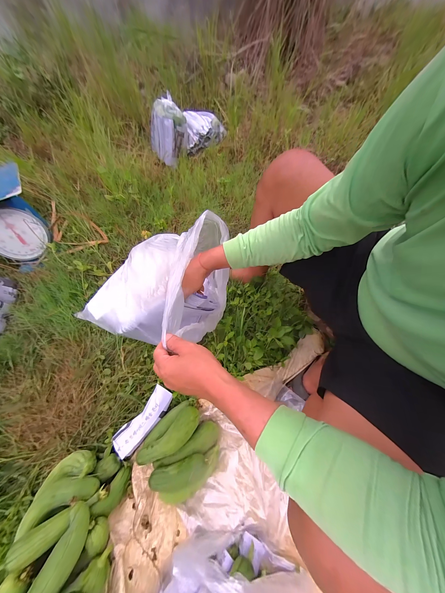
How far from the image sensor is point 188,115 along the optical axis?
1.211m

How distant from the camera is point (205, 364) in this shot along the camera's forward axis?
0.279 metres

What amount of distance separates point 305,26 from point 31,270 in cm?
253.4

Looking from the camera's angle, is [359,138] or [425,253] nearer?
[425,253]

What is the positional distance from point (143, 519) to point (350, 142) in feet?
5.758

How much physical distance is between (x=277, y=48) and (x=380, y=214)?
6.379ft

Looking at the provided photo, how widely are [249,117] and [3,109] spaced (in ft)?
5.417

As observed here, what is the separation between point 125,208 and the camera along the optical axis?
35.32 inches

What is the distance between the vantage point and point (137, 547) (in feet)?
1.421

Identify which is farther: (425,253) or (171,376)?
(171,376)

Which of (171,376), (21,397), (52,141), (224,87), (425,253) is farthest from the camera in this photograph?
(224,87)

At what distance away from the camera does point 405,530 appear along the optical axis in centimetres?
15.2

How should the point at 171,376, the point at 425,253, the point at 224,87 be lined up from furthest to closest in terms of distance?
1. the point at 224,87
2. the point at 171,376
3. the point at 425,253

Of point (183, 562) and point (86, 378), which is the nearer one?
point (183, 562)

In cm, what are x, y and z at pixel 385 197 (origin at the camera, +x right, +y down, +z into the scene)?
(18.5, -11.2, 21.7)

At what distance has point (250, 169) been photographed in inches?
44.82

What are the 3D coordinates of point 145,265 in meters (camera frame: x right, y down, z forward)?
(-0.222, -0.088, 0.554)

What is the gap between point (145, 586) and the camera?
1.398 feet

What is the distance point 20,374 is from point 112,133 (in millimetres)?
1388

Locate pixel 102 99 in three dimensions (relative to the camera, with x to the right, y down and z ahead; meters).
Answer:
(-0.727, -1.193, 1.159)

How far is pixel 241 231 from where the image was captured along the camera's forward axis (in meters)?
0.931

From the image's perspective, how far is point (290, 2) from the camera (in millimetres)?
1357

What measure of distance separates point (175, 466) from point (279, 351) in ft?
1.372
